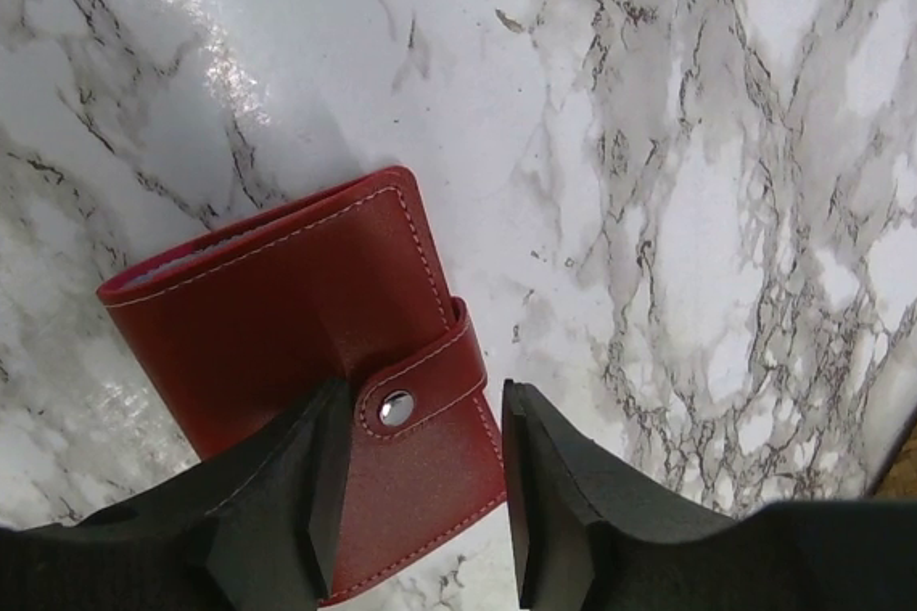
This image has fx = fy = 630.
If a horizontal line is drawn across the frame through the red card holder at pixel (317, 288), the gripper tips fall below it.
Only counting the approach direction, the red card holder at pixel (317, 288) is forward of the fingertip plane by 1.1 cm.
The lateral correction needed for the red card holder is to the left.
